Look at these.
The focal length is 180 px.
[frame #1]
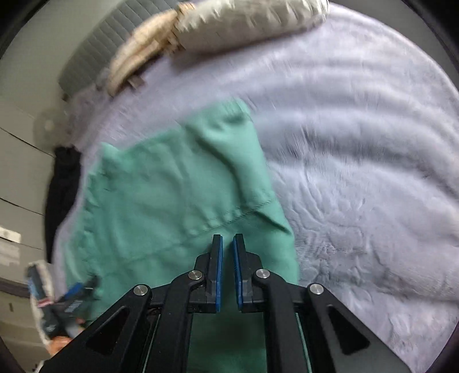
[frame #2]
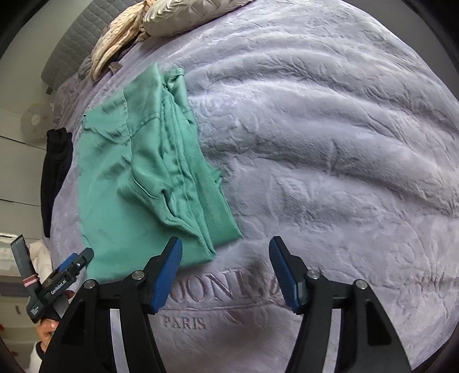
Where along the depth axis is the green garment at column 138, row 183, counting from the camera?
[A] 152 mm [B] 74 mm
A
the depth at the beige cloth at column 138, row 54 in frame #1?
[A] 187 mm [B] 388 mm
B
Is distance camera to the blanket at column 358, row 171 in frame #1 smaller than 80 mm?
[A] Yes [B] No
B
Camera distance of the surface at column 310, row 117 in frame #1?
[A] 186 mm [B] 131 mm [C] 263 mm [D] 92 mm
B
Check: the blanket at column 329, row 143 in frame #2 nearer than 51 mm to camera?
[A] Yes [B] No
B
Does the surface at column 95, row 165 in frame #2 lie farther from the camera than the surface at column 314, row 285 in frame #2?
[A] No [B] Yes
B
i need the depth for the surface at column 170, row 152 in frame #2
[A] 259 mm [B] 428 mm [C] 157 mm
C
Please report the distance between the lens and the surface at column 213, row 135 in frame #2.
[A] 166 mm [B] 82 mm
A
